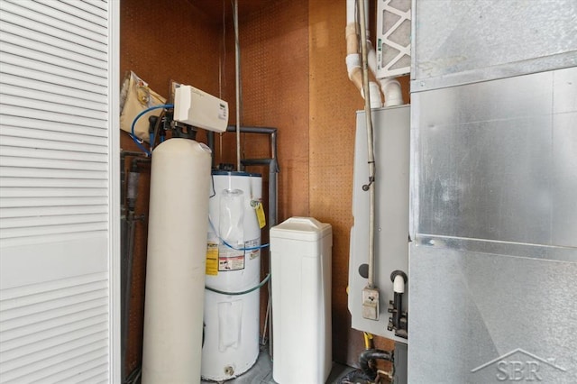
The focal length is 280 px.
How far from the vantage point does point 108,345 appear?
1.14 m

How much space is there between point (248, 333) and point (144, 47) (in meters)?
2.03

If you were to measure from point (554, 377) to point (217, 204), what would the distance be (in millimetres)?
1577

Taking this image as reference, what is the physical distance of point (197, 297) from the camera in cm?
153

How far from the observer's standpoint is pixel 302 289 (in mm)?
1666

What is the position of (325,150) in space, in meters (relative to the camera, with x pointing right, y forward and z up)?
(0.27, 2.03, 0.29)

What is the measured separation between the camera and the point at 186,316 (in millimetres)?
1482

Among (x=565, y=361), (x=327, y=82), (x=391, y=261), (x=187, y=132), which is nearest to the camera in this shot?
(x=565, y=361)

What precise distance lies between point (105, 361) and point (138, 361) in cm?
91

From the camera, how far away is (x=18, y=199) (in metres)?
0.91

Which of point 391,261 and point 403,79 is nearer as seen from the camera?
point 391,261

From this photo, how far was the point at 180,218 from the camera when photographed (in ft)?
4.75

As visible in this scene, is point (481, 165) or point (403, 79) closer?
point (481, 165)

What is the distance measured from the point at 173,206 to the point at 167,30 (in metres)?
1.41

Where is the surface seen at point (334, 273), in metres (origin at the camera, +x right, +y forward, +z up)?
(0.32, 2.01, -0.58)

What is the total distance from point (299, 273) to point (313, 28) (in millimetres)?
1700

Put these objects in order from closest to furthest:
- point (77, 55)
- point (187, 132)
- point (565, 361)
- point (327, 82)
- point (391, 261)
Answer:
point (565, 361) → point (77, 55) → point (391, 261) → point (187, 132) → point (327, 82)

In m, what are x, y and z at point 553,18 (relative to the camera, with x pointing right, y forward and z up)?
(0.73, 0.78, 0.48)

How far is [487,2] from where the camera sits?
0.87 meters

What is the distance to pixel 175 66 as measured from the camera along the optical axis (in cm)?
212

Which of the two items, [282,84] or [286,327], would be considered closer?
[286,327]

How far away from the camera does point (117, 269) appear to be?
45.6 inches

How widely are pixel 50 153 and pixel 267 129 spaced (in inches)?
53.6
